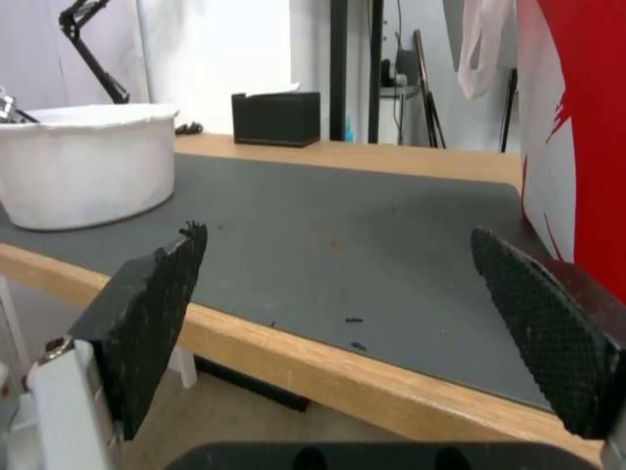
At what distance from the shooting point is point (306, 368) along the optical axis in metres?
0.22

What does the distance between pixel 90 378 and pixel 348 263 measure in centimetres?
26.7

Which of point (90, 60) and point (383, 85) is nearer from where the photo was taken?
point (90, 60)

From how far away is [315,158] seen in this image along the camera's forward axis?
2.240 ft

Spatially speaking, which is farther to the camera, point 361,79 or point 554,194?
point 361,79

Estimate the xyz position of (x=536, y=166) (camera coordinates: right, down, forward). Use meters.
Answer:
(0.204, -0.050, 0.289)

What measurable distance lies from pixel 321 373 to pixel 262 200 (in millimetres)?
290

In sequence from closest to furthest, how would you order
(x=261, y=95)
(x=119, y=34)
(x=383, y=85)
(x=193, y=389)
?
1. (x=261, y=95)
2. (x=119, y=34)
3. (x=193, y=389)
4. (x=383, y=85)

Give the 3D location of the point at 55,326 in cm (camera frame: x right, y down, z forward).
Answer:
(-92.3, 23.5, 112.7)

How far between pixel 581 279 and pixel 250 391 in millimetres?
1360

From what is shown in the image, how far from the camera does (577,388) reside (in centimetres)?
7.8

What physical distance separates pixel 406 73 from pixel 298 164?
2124 millimetres

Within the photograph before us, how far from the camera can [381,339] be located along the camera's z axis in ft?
0.76

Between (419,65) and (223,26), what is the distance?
6.773 ft

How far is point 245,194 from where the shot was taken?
0.50 metres

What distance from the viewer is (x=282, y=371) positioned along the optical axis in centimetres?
23.4

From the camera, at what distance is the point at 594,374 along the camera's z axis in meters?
0.07

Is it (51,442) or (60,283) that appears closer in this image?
(51,442)

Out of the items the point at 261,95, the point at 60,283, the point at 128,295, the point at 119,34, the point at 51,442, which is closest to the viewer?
the point at 51,442

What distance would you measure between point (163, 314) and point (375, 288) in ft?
0.70

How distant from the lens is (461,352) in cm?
21.9

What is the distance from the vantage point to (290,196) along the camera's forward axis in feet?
1.60

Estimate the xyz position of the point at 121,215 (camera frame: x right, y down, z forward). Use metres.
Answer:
(-0.257, -0.024, 0.421)
